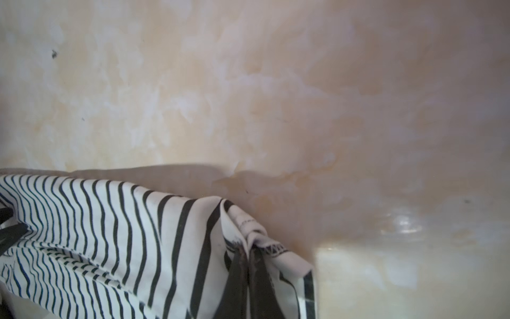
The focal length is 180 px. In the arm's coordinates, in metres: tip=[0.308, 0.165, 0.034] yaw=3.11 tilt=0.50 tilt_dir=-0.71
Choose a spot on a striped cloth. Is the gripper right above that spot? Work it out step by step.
Striped cloth: at (135, 259)
Going straight down, the gripper lands at: (260, 229)
Error right in the image ≈ -0.107 m
Error up in the image ≈ -0.044 m
Image right, in the arm's axes = (cos(yaw), sin(yaw)) = (cos(3.11), sin(3.11)) = (-1.000, 0.032)
Image up, in the arm's axes = (-sin(yaw), cos(yaw)) = (-0.032, -1.000)
Move = error right · image right + error up · image up = -0.107 · (-1.000, 0.032) + (-0.044) · (-0.032, -1.000) = (0.108, 0.041) m
New position = tip + move = (0.308, 0.165) + (0.108, 0.041) = (0.416, 0.206) m
Length of the move = √(0.108² + 0.041²) = 0.116 m
Lined up (within 0.02 m)? 0.116 ≥ 0.02, so no
